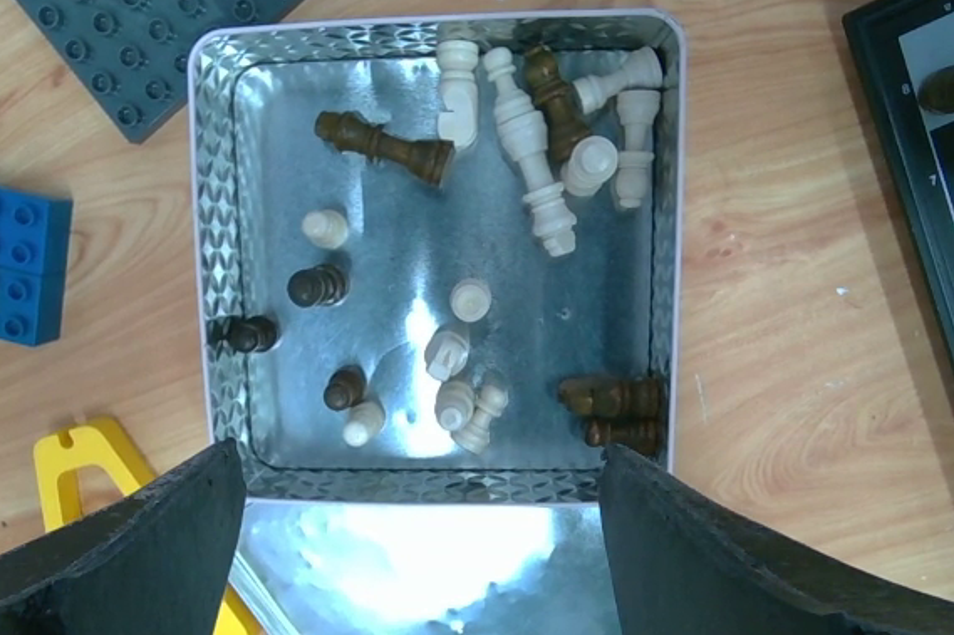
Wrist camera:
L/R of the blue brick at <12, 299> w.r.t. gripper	Left
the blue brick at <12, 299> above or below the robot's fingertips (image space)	Above
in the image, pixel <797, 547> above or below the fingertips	Below
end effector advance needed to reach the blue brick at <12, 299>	14cm
